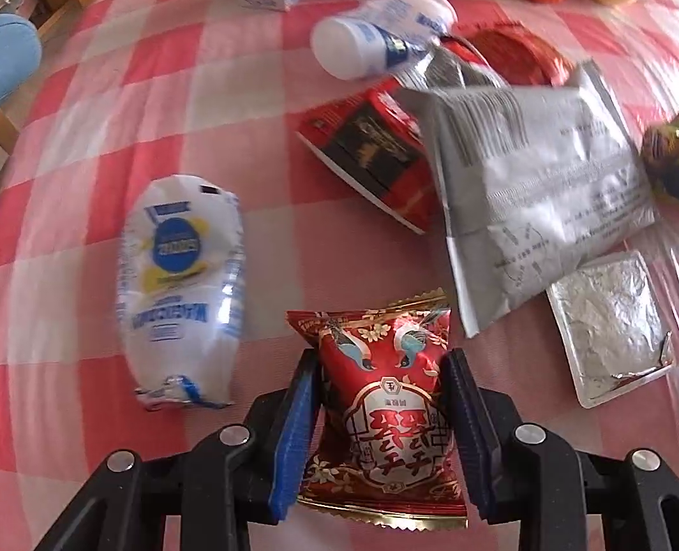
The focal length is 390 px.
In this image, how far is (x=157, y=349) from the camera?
12.6cm

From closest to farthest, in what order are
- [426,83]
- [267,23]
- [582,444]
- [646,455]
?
1. [646,455]
2. [582,444]
3. [426,83]
4. [267,23]

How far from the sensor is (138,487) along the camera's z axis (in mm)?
62

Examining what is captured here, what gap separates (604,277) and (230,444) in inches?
6.32

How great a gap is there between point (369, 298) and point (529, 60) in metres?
0.160

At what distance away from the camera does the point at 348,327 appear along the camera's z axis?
10.9cm

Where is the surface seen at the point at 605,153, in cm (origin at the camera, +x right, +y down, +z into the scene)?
(11.4, -5.3, 13.5)

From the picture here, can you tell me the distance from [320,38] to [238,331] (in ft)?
0.501

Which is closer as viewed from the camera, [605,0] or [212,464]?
[212,464]

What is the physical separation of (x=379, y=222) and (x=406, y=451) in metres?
0.101

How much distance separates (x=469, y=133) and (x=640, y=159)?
10.5 centimetres

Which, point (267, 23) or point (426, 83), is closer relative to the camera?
point (426, 83)

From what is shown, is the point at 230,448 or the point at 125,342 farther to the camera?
the point at 125,342

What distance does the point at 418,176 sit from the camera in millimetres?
149

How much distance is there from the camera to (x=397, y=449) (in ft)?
0.301

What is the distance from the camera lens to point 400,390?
9.9 cm

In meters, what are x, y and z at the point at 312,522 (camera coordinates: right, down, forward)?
(-0.013, 0.092, 0.125)

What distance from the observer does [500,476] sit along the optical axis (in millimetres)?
65

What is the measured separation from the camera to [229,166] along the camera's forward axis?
17.9 cm

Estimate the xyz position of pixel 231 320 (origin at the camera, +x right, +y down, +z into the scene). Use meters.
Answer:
(-0.040, 0.016, 0.140)

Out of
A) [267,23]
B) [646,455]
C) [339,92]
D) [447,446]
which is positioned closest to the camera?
[646,455]

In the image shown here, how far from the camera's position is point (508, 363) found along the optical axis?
0.472ft

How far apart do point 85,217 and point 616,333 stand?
0.847ft
